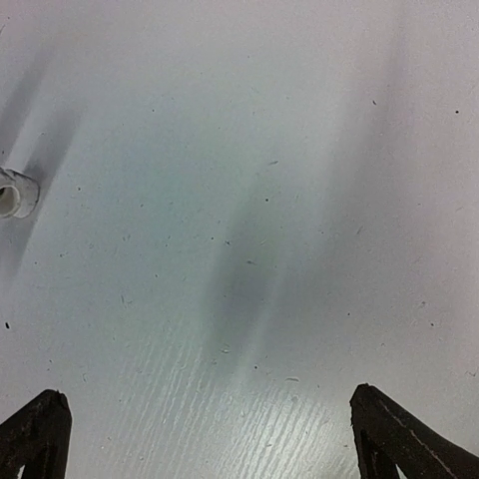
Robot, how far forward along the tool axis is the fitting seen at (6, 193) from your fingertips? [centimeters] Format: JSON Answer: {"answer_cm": 16.7}
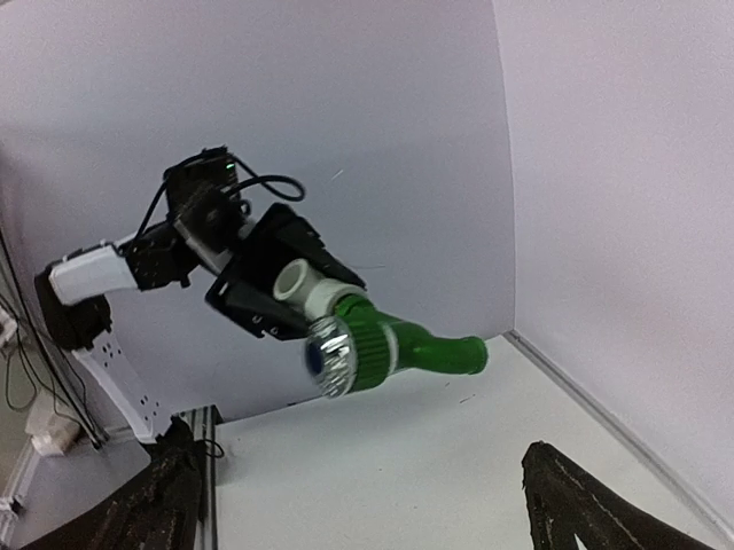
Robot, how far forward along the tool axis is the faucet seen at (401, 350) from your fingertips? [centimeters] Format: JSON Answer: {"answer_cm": 8.7}
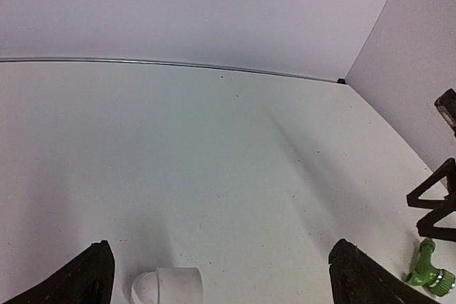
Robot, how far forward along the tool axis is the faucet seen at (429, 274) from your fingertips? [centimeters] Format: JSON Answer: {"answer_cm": 7.5}
